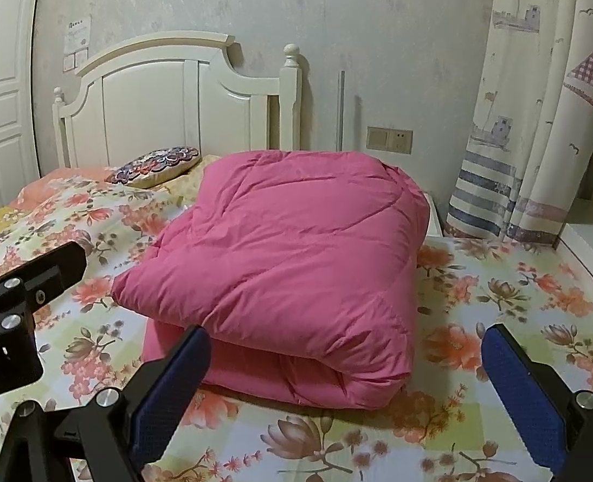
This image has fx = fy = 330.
Which lies at the greater depth: the floral bedspread at (341,463) or the spot at (198,36)? Use a full sentence. As for the floral bedspread at (341,463) and the spot at (198,36), the farther away is the spot at (198,36).
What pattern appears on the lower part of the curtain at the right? Horizontal stripes
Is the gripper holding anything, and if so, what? The gripper does not appear to be holding anything.
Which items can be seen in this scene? The scene shows a folded pink padded item, a bed with a floral cover and a white headboard, a patterned cushion, a curtain, a wall outlet, part of a white door and parts of a black gripper.
